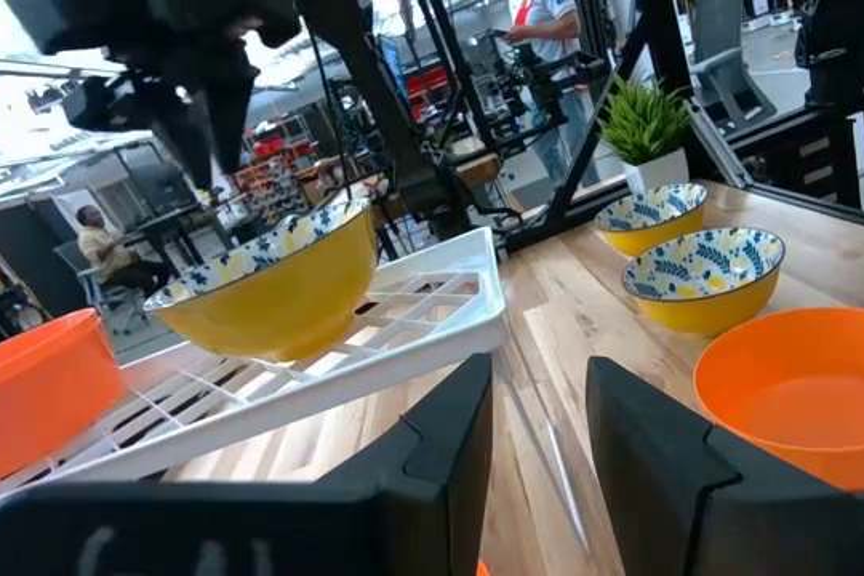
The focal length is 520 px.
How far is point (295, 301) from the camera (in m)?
0.241
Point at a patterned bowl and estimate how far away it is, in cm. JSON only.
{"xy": [261, 304], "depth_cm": 23.5}
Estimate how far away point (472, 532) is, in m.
0.078
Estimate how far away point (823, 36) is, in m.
0.762
